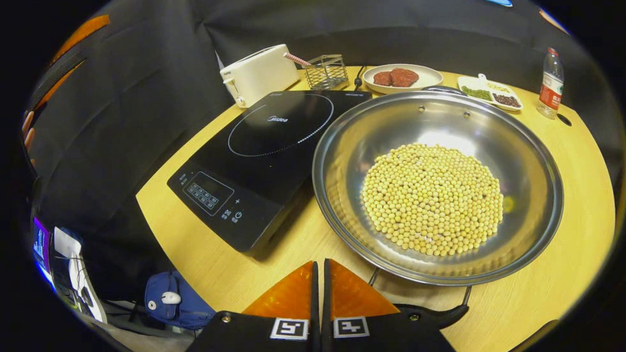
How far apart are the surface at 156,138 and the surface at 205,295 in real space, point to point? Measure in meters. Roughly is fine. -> 0.93 m
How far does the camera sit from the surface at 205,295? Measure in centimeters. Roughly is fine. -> 20 cm
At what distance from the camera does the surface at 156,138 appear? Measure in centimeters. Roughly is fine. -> 77 cm
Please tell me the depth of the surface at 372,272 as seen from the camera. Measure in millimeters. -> 181 mm
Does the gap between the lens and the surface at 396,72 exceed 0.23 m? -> yep
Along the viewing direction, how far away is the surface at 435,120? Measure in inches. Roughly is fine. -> 10 in
